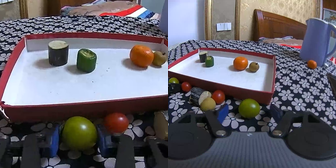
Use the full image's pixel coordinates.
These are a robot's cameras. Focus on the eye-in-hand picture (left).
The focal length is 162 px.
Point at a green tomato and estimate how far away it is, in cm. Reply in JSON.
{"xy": [79, 132], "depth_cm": 12.8}
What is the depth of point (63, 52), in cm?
25.3
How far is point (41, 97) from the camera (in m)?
0.205
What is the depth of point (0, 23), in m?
0.532
